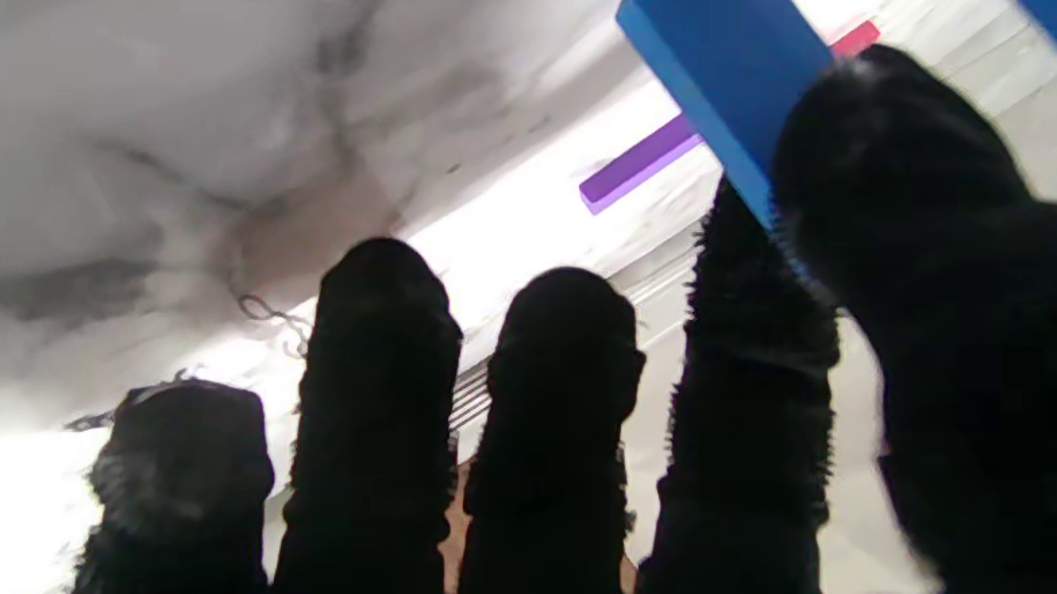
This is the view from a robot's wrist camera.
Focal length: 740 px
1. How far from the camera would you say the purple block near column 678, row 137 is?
roughly 19.1 cm
